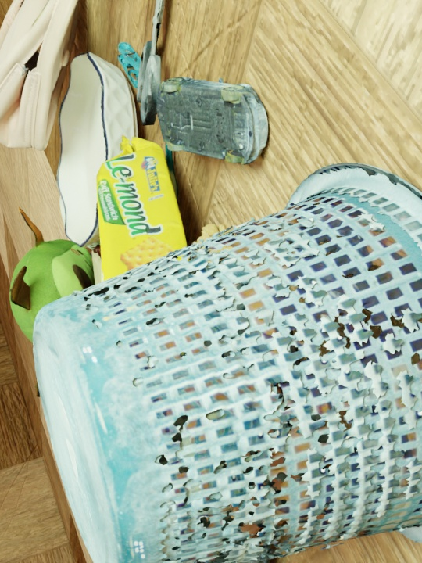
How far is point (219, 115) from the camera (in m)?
0.51
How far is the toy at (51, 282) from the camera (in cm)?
85.7
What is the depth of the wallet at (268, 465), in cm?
56.9
